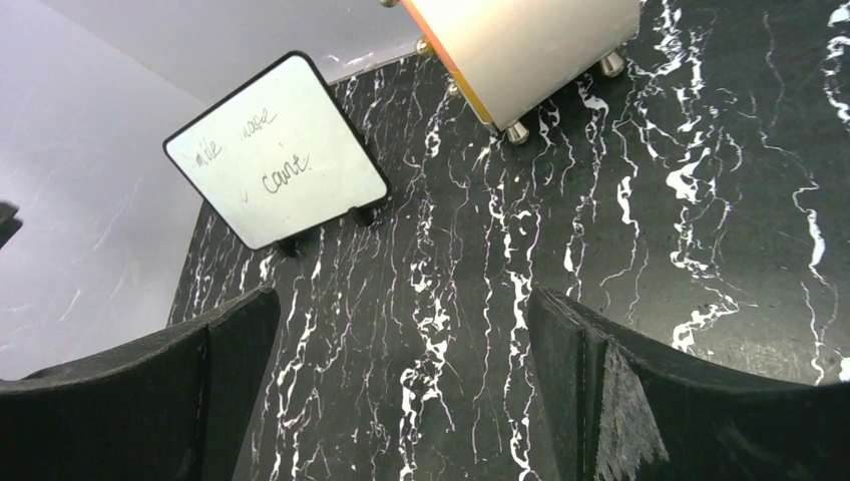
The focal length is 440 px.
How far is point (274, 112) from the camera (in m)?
0.546
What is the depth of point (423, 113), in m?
0.639
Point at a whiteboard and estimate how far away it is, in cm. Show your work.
Pixel: (270, 154)
Endpoints: (230, 94), (316, 224)
Size in the image = √((316 - 230)² + (224 - 94)²) = 156 px
Actual size ≈ 20.2 cm
Depth = focal length · actual size / size in the image = 440 · 20.2 / 156 = 57.0 cm
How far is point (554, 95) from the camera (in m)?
0.527
